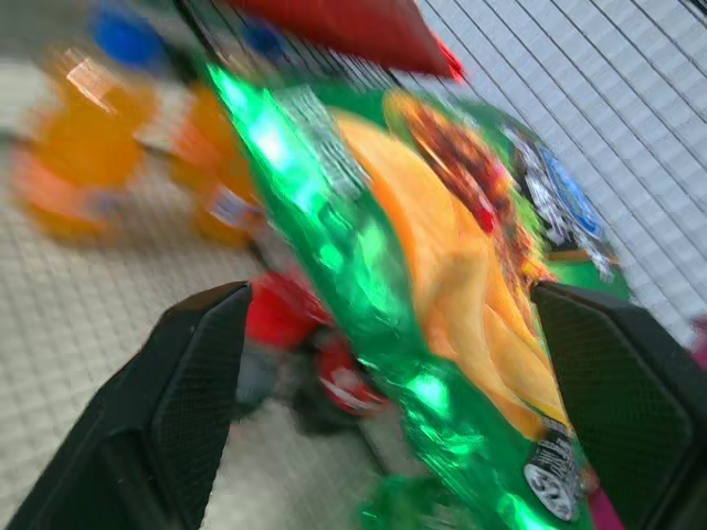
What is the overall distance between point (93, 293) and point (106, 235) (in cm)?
5.1

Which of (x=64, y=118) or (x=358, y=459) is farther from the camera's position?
(x=358, y=459)

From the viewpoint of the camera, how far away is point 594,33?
22.01 inches

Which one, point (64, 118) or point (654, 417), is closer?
point (654, 417)

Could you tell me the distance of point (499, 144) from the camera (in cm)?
19.3

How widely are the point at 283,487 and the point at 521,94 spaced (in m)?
0.60

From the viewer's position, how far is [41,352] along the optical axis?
0.25 m

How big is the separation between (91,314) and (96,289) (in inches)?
0.76

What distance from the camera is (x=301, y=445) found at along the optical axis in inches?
12.84

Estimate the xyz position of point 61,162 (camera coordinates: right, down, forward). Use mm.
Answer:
(-167, -59, 249)

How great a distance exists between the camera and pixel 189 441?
68 mm

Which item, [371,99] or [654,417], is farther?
[371,99]

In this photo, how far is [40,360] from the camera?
0.25m

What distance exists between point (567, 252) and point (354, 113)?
0.389 feet

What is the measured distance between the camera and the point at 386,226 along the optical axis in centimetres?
12.7

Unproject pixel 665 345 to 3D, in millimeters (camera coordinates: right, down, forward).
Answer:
(52, 13, 70)

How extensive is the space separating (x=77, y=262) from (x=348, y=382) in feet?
0.67

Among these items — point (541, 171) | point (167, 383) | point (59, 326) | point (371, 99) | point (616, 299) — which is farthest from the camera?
point (59, 326)

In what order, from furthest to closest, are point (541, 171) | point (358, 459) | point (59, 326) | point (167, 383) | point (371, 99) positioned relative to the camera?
point (358, 459) → point (59, 326) → point (541, 171) → point (371, 99) → point (167, 383)

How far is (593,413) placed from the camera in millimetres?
79

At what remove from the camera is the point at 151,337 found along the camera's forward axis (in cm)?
7.2

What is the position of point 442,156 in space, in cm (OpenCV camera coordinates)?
(3.4, -3.9, 15.6)
